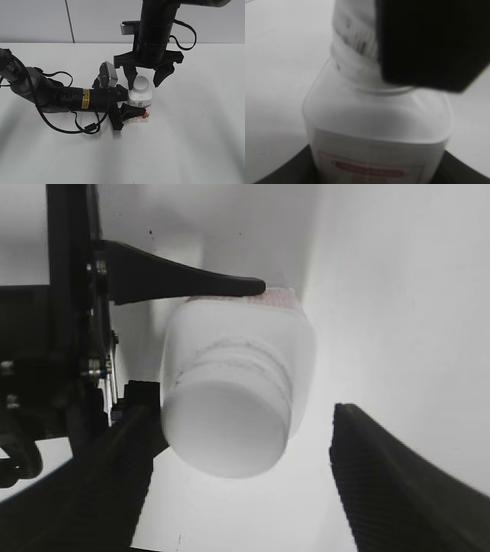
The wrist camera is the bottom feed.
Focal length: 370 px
Prompt: What is the depth value of the cap at (226, 430)?
A. 54.7cm B. 25.0cm C. 5.2cm D. 11.4cm
Response: D

Prompt: From the hand camera, give the cap at (226, 430)'s vertical offset from the gripper centerline.
Response: up 0.5cm

Prompt: Sideways, where's the cap at (226, 430) compared to the fingertips?
Response: left 0.5cm

